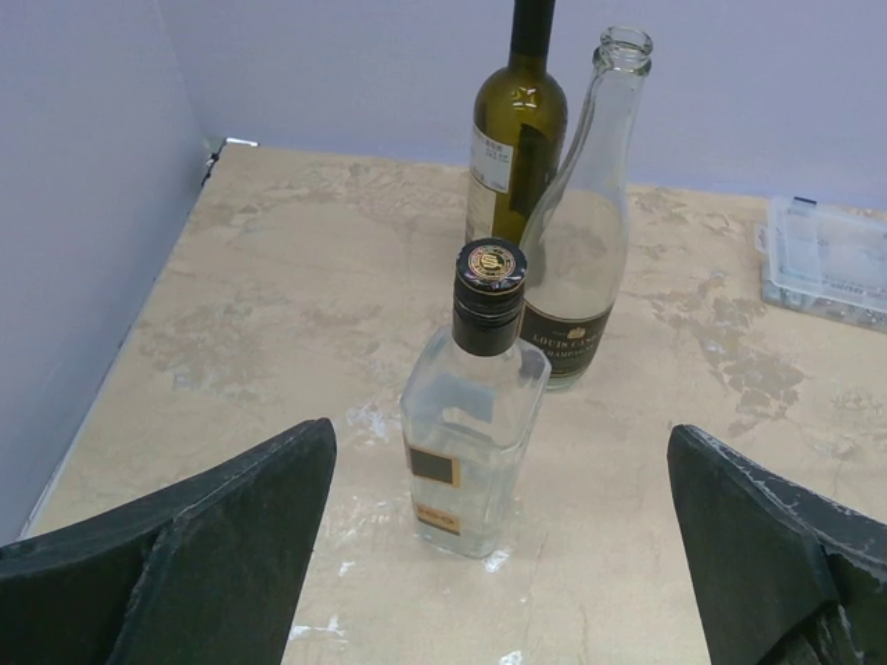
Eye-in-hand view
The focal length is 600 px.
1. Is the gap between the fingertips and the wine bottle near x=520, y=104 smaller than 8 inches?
No.
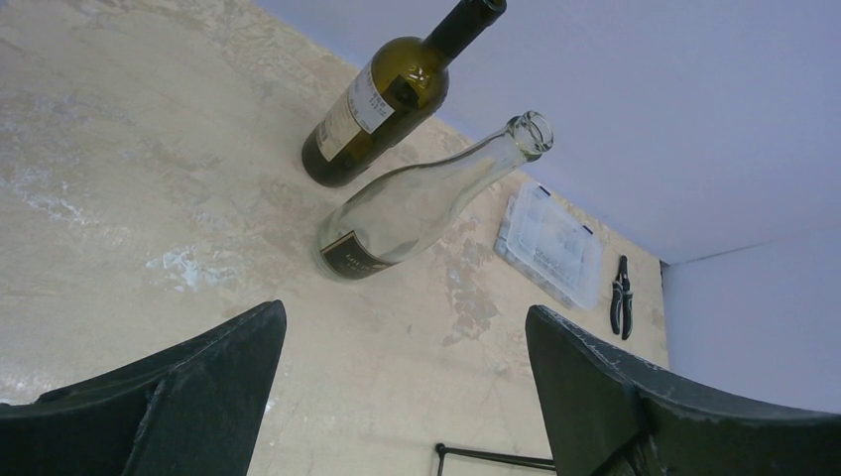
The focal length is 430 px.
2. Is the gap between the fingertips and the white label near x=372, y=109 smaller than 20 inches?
Yes.
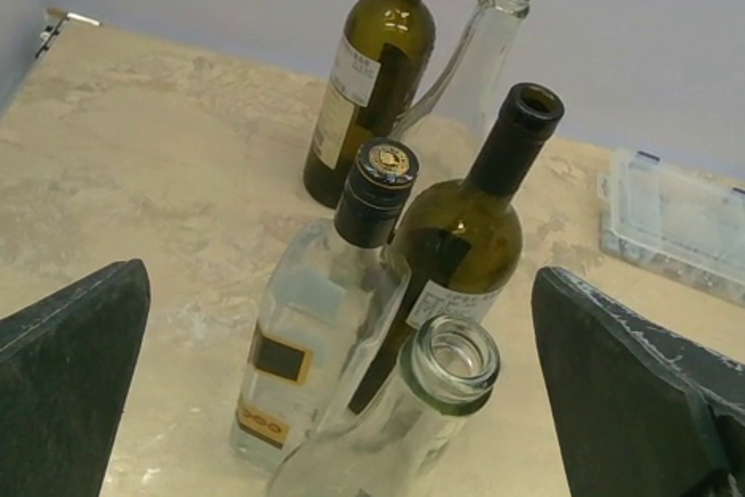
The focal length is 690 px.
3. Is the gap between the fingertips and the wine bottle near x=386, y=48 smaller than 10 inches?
No.
